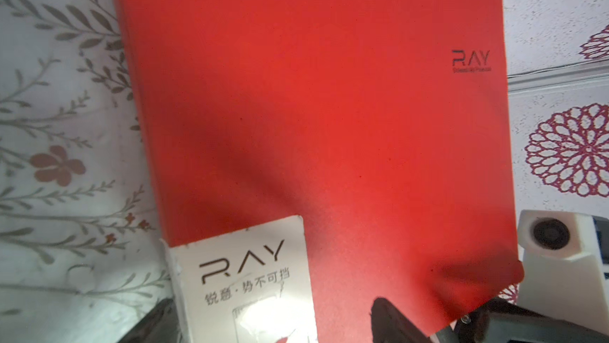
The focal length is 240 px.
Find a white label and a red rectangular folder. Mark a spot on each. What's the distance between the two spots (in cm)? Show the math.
White label: pixel (241, 278), depth ~ 8.9 cm
Red rectangular folder: pixel (321, 83), depth ~ 11.1 cm
Gap in the image plane ~ 8.3 cm
Depth gap = 11.1 - 8.9 = 2.2 cm
Total distance = sqrt(gap in the image plane**2 + depth gap**2) = sqrt(8.3**2 + 2.2**2) = 8.6 cm
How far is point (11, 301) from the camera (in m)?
0.08
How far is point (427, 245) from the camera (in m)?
0.14
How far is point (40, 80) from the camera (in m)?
0.08
